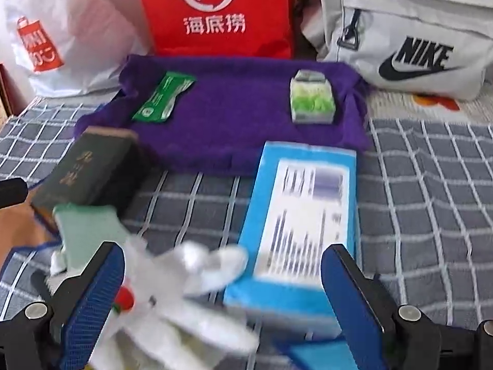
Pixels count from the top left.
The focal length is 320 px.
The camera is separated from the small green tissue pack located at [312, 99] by 39.2cm.
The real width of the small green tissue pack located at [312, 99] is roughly 5.9cm.
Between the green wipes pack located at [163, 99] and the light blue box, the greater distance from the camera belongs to the green wipes pack.
